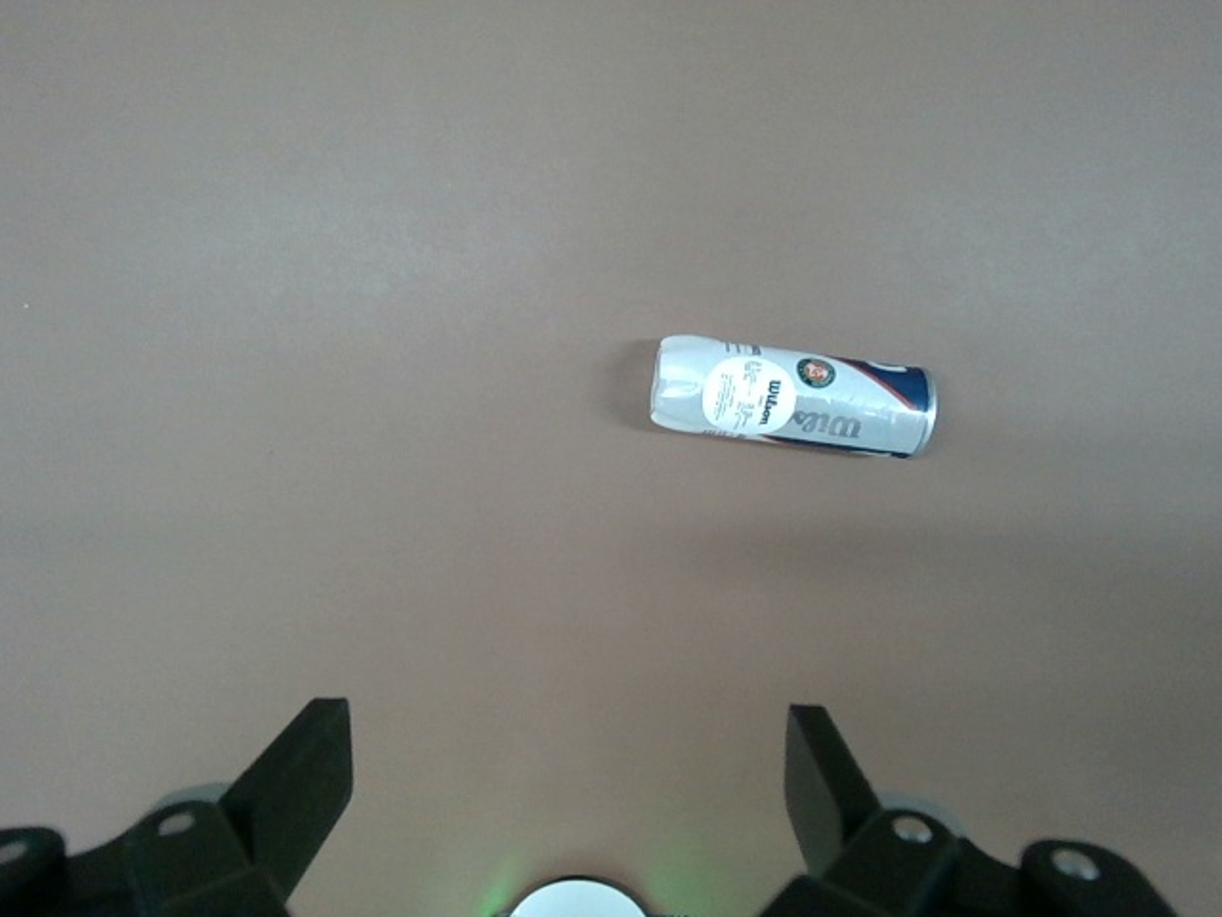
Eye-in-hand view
Measured end to end, the can is approximately 0.214 m.
Seen from the camera, the can lies at a depth of 0.555 m.
To grasp the can, the gripper must open about 0.072 m.
